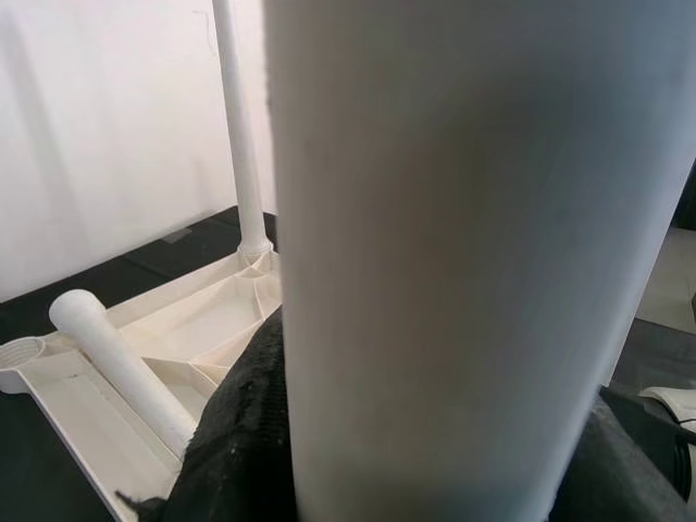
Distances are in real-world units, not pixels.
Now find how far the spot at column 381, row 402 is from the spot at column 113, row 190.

Estimated: 76.2 centimetres.

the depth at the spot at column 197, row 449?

Approximately 6.3 centimetres.

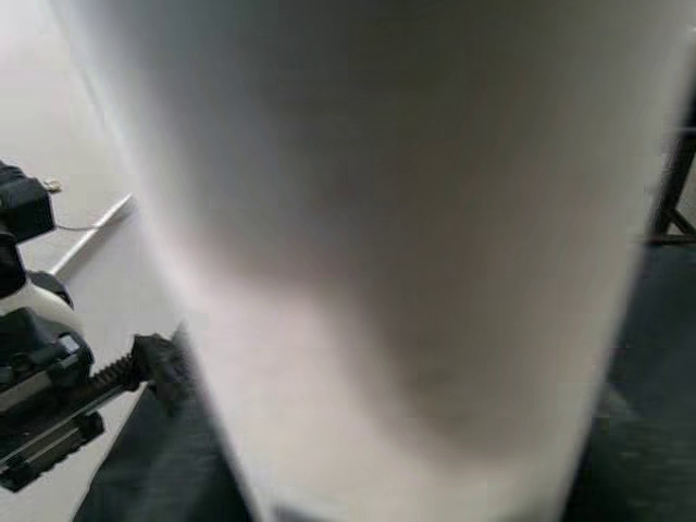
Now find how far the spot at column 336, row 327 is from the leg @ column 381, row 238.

Estimated: 1.2 centimetres.

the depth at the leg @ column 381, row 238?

Approximately 4.6 centimetres.

